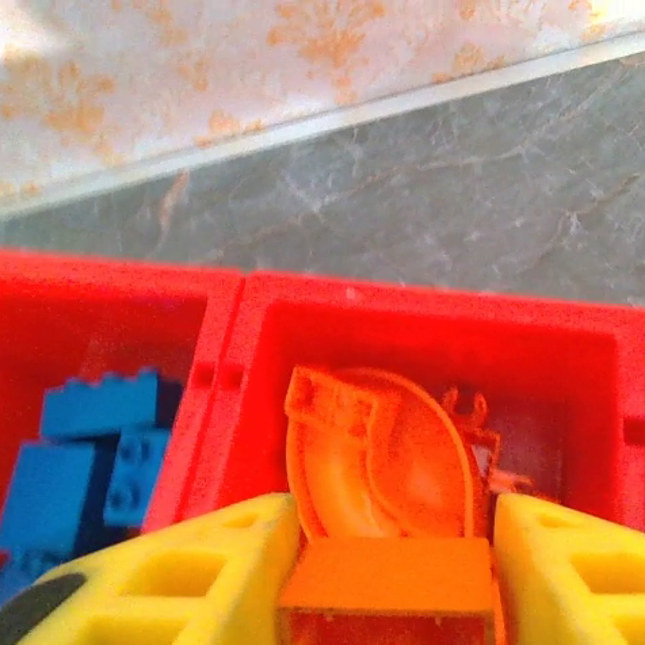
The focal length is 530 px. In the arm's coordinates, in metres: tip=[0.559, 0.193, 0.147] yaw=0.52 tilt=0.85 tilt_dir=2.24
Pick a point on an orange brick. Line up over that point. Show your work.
Orange brick: at (385, 581)
Going straight down, the gripper lands at: (399, 520)
Gap right in the picture: about 0.000 m
Gap up in the picture: about -0.009 m
Picture right, in the arm's axes = (cos(yaw), sin(yaw)) = (cos(0.52), sin(0.52)) = (0.868, 0.497)
Picture up, in the arm's axes = (-sin(yaw), cos(yaw)) = (-0.497, 0.868)
Move = gap right * picture right + gap up * picture up = 0.000 * (0.868, 0.497) + (-0.009) * (-0.497, 0.868) = (0.004, -0.008) m
Target = tip + move = (0.559, 0.193) + (0.004, -0.008) = (0.563, 0.185) m
Length of the move = sqrt(0.004^2 + (-0.008)^2) = 0.009 m
Already lined up (within 0.02 m)? 0.009 < 0.02, so yes
